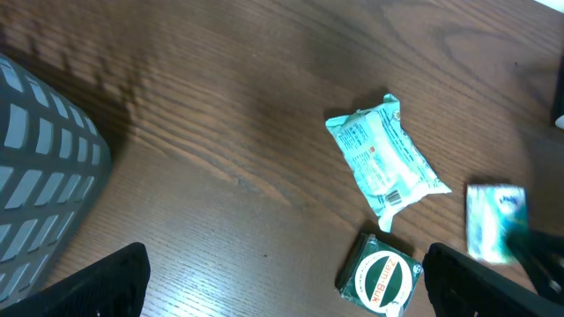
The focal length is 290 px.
Q1. Once the image is turned upside down by a half-turn rotation, is the blurred Kleenex pack at (493,221) on the left or right of the pale green wipes packet at (381,160)?
A1. left

Q2. In which direction, leftward or rightward from the camera, would a sideways sweep of the pale green wipes packet at (381,160) bring it into contact with the blurred Kleenex pack at (493,221)?
A2. rightward

Q3. From the camera's own point of view, is the grey basket at (44,150) toward its right or left?
A3. left

